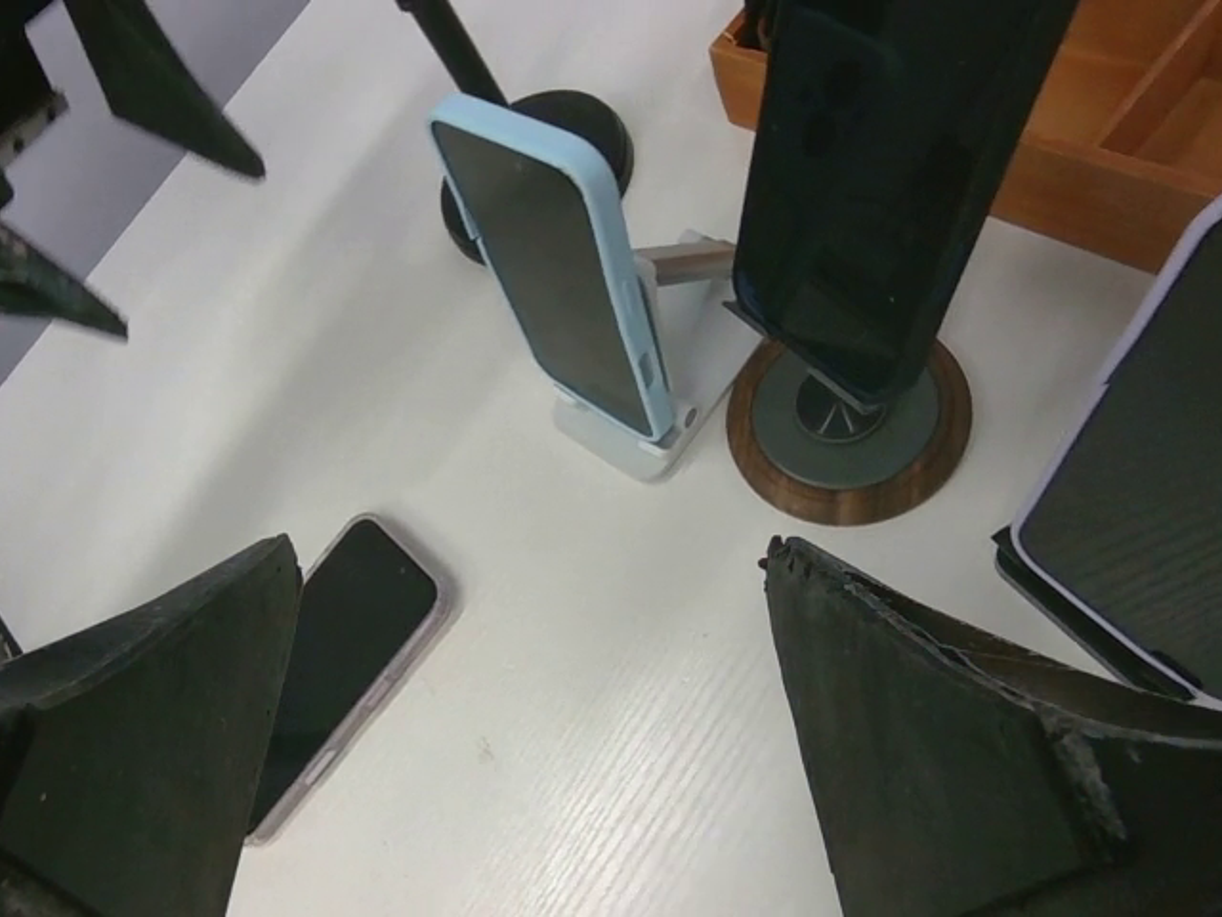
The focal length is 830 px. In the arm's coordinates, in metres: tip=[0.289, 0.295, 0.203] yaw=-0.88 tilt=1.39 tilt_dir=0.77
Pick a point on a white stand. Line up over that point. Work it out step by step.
White stand: pixel (655, 463)
Going straight down, the gripper lands at: (739, 726)
Gap right in the picture ≈ -0.023 m
Gap up in the picture ≈ 0.111 m
Picture right, in the arm's axes = (cos(yaw), sin(yaw)) = (cos(-0.88), sin(-0.88)) = (0.637, -0.771)
Picture up, in the arm's axes = (-sin(yaw), cos(yaw)) = (0.771, 0.637)
Move = gap right × picture right + gap up × picture up = -0.023 × (0.637, -0.771) + 0.111 × (0.771, 0.637) = (0.071, 0.088) m
Target = tip + move = (0.289, 0.295) + (0.071, 0.088) = (0.360, 0.383) m
Length of the move = √(0.071² + 0.088²) = 0.113 m
Lined up to begin with (within 0.02 m)? 0.113 ≥ 0.02, so no
